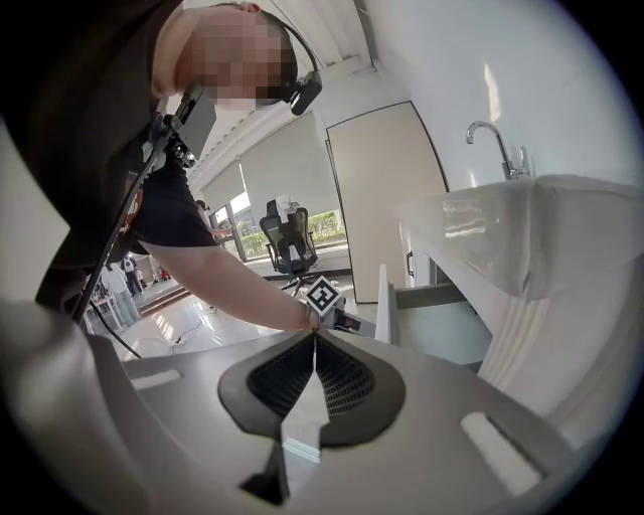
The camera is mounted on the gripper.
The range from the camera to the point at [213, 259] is 240 millimetres.
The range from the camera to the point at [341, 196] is 1375 millimetres.
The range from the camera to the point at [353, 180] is 1306 millimetres.
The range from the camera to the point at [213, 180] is 3116 millimetres.
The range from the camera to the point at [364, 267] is 1340 millimetres.
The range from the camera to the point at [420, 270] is 475 millimetres.
